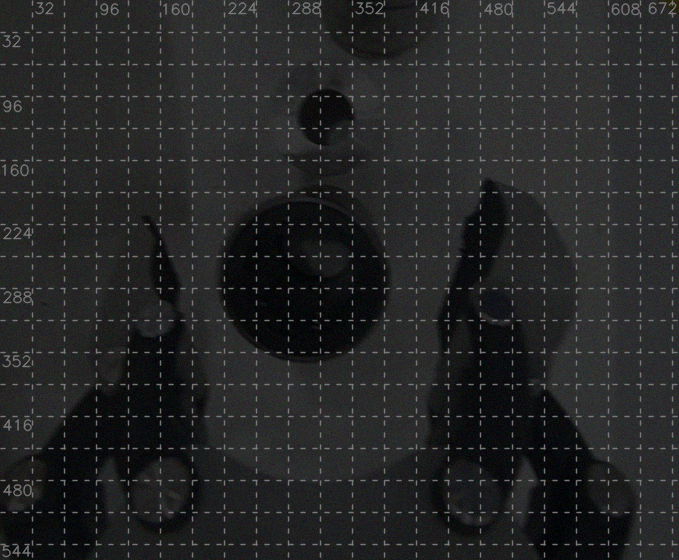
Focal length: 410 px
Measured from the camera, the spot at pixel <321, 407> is 20.9 centimeters away.
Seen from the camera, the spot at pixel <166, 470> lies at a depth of 6.6 centimeters.
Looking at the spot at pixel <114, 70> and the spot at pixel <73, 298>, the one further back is the spot at pixel <73, 298>.
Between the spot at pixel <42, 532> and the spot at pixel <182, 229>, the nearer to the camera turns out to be the spot at pixel <42, 532>.
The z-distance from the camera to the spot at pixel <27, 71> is 17.4 centimeters.
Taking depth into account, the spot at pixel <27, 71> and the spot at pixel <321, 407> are 21.3 centimeters apart.
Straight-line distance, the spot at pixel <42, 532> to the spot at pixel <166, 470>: 3.0 centimeters.
